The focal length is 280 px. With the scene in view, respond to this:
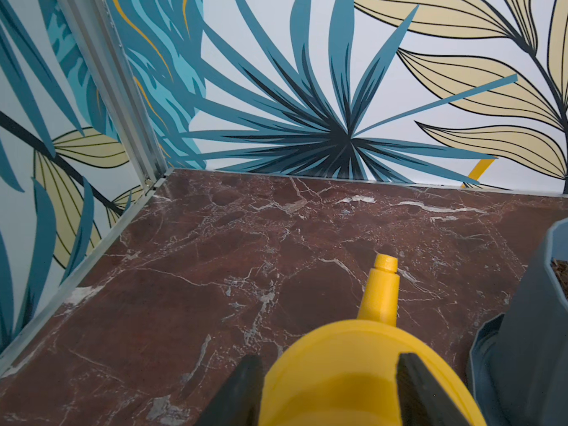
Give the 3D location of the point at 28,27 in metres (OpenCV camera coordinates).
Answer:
(-0.253, -0.177, 0.326)

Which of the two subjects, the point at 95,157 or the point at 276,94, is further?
the point at 95,157

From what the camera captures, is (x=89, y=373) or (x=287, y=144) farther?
(x=287, y=144)

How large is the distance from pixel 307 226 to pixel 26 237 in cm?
29.2

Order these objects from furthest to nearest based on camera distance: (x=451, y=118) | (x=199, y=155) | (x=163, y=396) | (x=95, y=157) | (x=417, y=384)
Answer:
(x=199, y=155), (x=95, y=157), (x=451, y=118), (x=163, y=396), (x=417, y=384)

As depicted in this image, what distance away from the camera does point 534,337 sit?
147 millimetres

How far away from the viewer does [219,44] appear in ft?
1.174

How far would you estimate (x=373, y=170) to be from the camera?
0.413 m

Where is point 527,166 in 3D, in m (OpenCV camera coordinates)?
(0.355, -0.063, 0.358)

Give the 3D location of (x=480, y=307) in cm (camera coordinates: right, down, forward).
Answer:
(18.0, 8.1, 23.5)

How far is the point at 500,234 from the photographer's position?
0.291 m

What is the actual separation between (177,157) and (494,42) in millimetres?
458

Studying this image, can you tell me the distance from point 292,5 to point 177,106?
20.5cm

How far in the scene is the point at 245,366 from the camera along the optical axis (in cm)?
8.8

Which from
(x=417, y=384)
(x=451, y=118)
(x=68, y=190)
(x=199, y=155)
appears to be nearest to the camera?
(x=417, y=384)

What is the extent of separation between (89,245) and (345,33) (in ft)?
1.336

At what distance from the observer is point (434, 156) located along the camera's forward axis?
0.379m

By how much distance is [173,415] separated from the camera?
21.7cm

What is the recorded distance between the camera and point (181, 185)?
0.421 m

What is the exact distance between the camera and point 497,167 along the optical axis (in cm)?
36.8

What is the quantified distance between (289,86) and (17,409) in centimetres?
37.1

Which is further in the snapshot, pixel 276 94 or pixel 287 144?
pixel 287 144

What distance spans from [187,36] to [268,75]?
0.340ft
